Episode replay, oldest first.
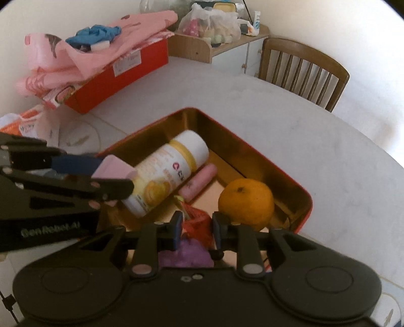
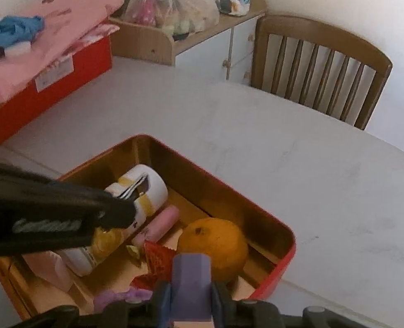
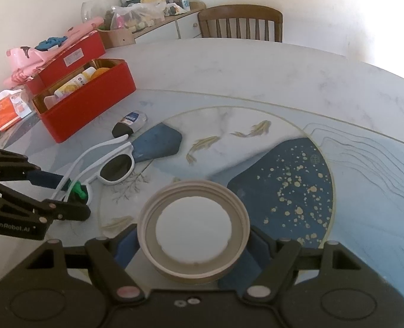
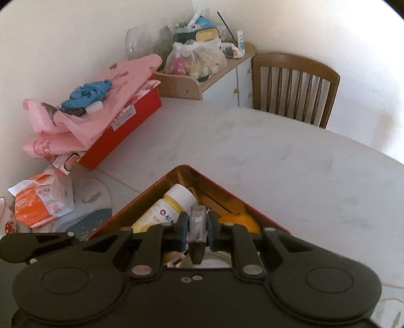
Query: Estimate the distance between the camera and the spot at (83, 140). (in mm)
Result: 241 mm
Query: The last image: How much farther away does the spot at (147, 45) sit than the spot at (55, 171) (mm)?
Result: 261 mm
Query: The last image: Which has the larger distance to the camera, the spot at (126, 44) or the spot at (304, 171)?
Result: the spot at (126, 44)
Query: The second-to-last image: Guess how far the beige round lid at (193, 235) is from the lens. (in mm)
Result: 127 mm
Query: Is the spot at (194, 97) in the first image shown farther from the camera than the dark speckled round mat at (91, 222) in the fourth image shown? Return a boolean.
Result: true
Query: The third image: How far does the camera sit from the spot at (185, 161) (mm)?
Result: 238 mm
